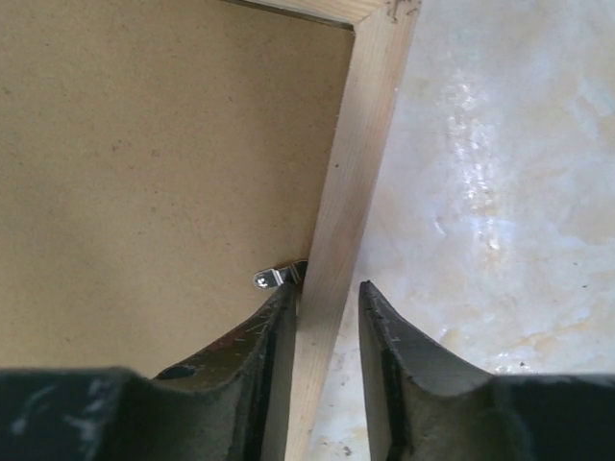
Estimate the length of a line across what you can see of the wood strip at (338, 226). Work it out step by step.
Real size ≈ 1.7 cm
Opposite edges: (317, 221), (363, 232)
Size in the image = √((363 − 317)² + (232 − 221)²) = 47 px
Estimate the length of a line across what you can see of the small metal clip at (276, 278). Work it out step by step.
Real size ≈ 2.0 cm
Opposite edges: (255, 284), (305, 271)
Size in the image = √((305 − 255)² + (284 − 271)²) = 52 px
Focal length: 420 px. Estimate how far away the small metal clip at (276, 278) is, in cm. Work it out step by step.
Distance from the camera = focal length × real size / size in the image = 420 × 2.0 / 52 = 16.2 cm
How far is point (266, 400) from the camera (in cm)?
7.5
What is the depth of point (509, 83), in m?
0.132
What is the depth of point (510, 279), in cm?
15.7
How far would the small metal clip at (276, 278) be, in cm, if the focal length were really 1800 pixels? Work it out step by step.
Distance from the camera = focal length × real size / size in the image = 1800 × 2.0 / 52 = 69.2 cm
